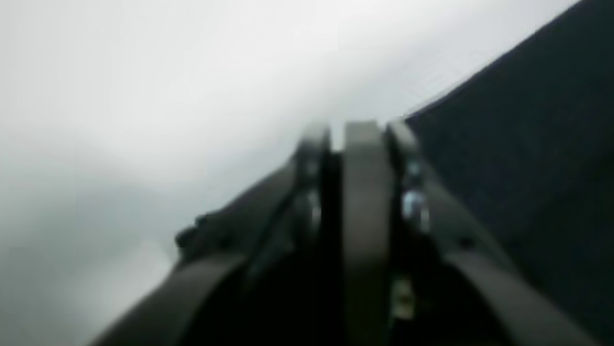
[INFO] the point at (451, 111) depth estimate: 8.2 in.
[INFO] the point at (17, 78) vs the point at (450, 267) nearer: The point at (450, 267).
[INFO] the point at (448, 255) distance to camera: 3.2 in.
